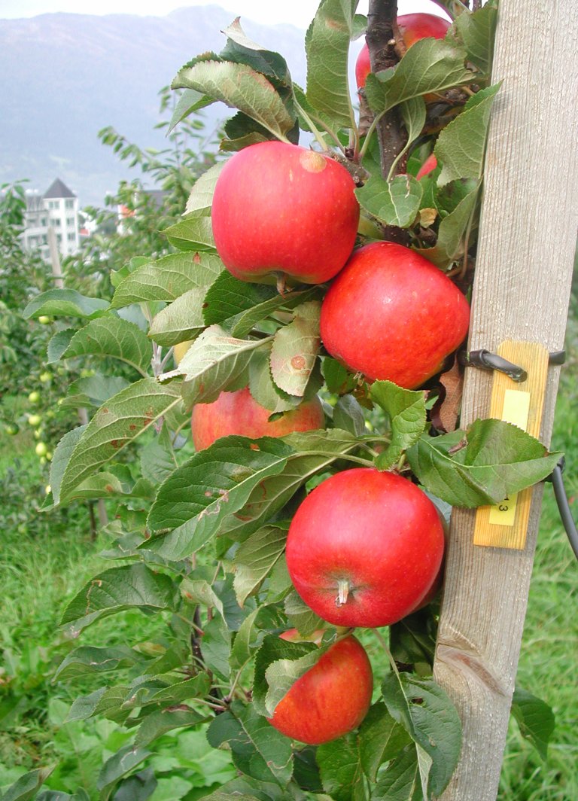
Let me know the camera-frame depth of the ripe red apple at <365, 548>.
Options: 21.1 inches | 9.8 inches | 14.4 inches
21.1 inches
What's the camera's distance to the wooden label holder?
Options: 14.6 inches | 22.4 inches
22.4 inches
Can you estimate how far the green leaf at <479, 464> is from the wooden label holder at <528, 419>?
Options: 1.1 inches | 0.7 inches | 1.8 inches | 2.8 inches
1.8 inches
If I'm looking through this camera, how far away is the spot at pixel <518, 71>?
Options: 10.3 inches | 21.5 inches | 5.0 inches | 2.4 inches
21.5 inches
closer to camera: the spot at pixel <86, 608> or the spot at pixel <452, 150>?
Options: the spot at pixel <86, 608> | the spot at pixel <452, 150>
the spot at pixel <452, 150>
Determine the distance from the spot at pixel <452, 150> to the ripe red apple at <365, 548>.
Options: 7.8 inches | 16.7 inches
7.8 inches
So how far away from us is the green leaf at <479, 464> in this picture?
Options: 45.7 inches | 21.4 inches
21.4 inches
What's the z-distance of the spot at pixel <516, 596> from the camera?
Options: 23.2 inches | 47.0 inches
23.2 inches
